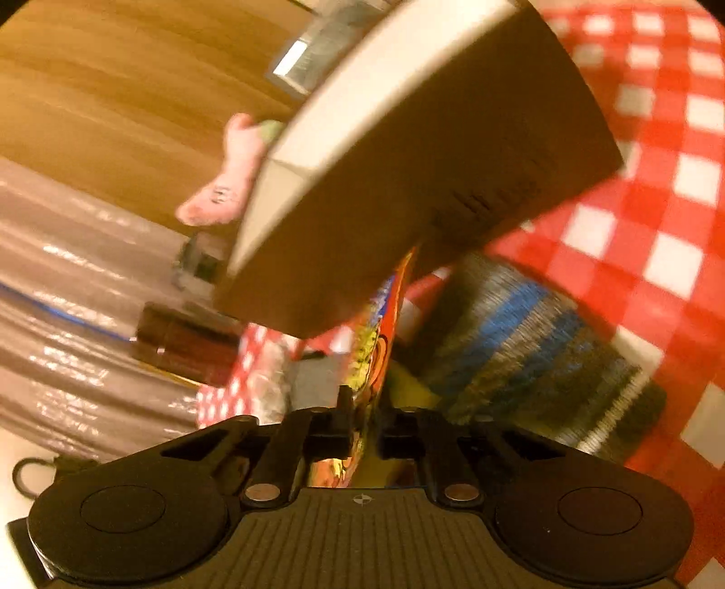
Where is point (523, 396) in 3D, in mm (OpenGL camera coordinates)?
(75, -38, -138)

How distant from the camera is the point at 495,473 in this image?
2.54 inches

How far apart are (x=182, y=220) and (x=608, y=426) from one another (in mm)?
604

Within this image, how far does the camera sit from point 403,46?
0.890 feet

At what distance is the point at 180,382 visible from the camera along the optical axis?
1541 mm

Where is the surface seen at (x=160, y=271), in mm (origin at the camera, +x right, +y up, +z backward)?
(-882, 182, -1312)

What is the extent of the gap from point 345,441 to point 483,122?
0.14m

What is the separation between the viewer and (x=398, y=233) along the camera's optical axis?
200mm

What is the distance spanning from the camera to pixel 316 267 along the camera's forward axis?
236 millimetres

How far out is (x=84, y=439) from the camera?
54.53 inches

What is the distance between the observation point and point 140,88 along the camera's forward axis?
0.40 meters

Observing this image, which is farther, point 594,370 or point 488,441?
point 594,370

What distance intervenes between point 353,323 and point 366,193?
15.7 cm

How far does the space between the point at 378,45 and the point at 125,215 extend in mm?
1326

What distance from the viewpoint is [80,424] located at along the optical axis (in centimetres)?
135.1

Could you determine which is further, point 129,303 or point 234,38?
point 129,303

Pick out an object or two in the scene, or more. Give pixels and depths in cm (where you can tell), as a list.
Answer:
- orange heat-pack packet (375, 354)
- striped knit sock (520, 354): 14.6 cm

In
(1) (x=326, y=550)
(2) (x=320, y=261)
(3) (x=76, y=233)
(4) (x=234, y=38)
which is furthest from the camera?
(3) (x=76, y=233)
